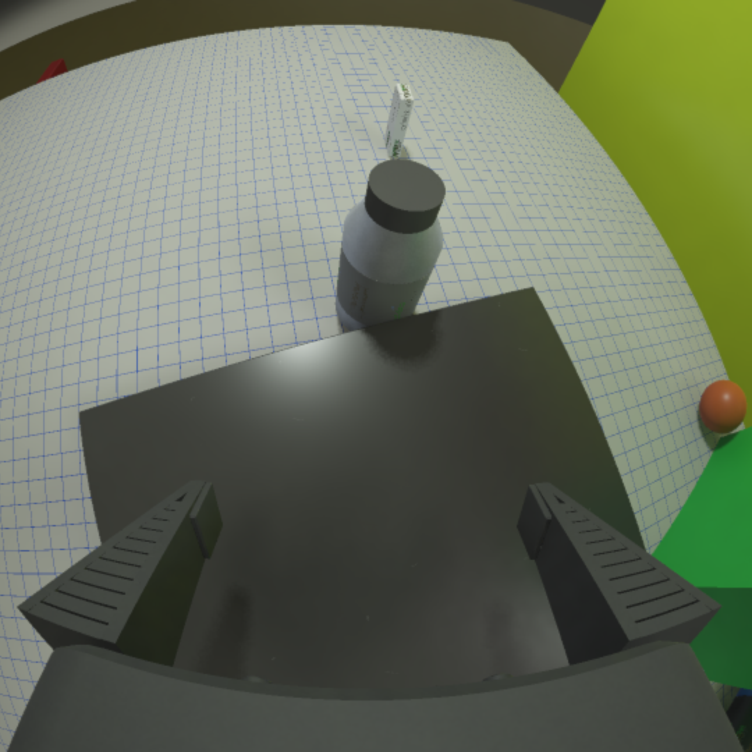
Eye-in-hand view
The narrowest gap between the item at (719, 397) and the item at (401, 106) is 0.289 m.
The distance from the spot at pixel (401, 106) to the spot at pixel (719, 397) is 0.299 m.
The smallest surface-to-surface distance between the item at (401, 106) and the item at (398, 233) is 0.113 m.
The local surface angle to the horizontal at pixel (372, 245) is 64 deg.
